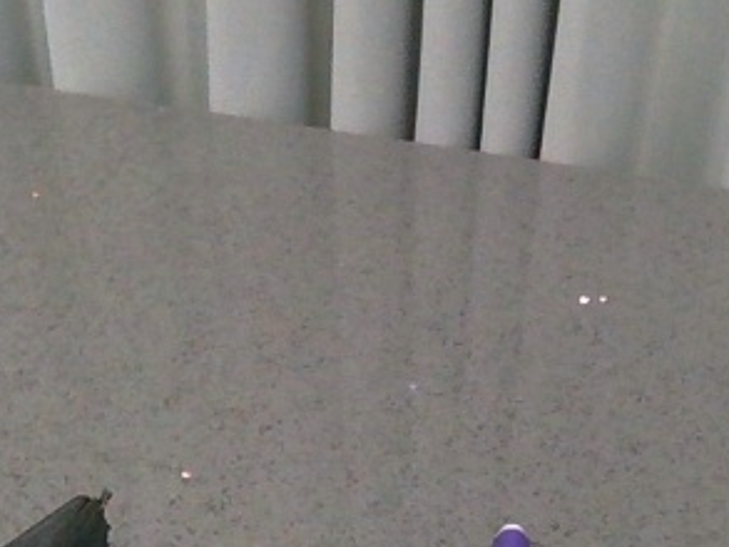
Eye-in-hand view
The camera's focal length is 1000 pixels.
Q: Calculate the distance from the point at (x=307, y=331) to the point at (x=110, y=123).
[A] 7.2 centimetres
[B] 15.6 centimetres
[C] 72.4 centimetres
[D] 33.6 centimetres
A: [D]
Q: the point at (x=613, y=128) further from lens than the point at (x=200, y=324)
[A] No
[B] Yes
A: [B]
Q: What depth does the camera see the point at (x=307, y=331) at?
[A] 85.1 centimetres
[B] 54.5 centimetres
A: [B]
